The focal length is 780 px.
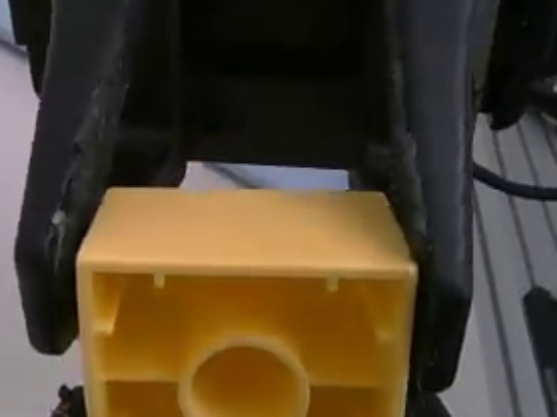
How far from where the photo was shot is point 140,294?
2.86 inches

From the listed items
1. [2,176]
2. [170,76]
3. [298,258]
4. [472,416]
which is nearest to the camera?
[298,258]

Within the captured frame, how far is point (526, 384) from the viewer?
1.710ft

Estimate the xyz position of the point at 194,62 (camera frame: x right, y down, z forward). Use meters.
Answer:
(-0.016, -0.027, 0.141)

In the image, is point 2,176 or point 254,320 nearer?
point 254,320

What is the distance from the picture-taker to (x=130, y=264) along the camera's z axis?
70 millimetres

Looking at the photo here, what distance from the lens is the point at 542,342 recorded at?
1.790ft

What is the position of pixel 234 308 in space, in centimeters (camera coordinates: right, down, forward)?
(-0.4, 0.9, 7.3)

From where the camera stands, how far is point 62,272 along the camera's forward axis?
73 mm

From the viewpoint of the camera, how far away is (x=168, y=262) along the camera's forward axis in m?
0.070

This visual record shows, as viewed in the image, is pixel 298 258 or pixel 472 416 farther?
pixel 472 416

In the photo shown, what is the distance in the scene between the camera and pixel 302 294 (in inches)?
2.89

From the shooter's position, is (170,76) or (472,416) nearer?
(170,76)

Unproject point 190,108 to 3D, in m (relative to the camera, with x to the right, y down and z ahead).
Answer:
(-0.017, -0.019, 0.145)

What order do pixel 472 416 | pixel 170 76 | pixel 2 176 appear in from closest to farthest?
pixel 170 76, pixel 2 176, pixel 472 416

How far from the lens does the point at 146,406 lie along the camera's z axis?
0.076 m

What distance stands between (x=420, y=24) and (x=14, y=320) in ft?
1.001

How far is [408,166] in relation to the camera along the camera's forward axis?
3.13 inches

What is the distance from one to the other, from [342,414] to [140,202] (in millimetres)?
29

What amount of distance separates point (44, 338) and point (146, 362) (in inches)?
0.43

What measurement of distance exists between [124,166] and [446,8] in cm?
5.4

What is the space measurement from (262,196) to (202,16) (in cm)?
6.4
